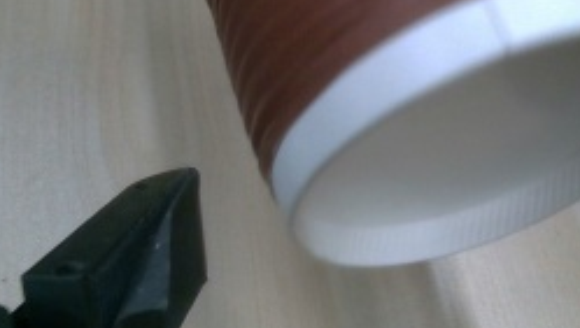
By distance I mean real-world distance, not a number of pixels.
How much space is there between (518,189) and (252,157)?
0.094 metres

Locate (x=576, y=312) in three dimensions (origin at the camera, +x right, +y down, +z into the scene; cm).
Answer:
(8.4, 4.4, 14.0)

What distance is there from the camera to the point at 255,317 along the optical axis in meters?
0.146

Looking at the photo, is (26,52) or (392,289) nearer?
(392,289)

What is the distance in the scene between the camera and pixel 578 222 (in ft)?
0.491

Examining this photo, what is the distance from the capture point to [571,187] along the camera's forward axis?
0.084m

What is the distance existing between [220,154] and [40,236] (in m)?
0.056

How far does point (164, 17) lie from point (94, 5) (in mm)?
26

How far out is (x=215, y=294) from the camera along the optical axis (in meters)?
0.149

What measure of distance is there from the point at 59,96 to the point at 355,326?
4.78 inches

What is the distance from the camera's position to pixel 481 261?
0.483 ft

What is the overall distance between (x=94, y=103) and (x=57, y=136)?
0.60 inches

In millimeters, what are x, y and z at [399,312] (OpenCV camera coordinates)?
(32, 43, 144)

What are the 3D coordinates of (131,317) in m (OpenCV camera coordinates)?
(-0.020, 0.020, 0.068)

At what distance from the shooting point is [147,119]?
0.173m

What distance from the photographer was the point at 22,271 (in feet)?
0.509

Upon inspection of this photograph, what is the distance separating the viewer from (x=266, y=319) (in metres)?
0.146

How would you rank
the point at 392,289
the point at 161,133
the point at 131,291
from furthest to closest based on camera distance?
1. the point at 161,133
2. the point at 392,289
3. the point at 131,291

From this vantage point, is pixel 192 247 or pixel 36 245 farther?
pixel 36 245

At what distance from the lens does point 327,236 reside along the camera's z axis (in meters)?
0.078

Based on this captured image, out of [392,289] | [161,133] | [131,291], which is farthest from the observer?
[161,133]

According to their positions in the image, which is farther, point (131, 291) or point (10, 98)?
point (10, 98)

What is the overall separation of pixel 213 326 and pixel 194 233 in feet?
0.226
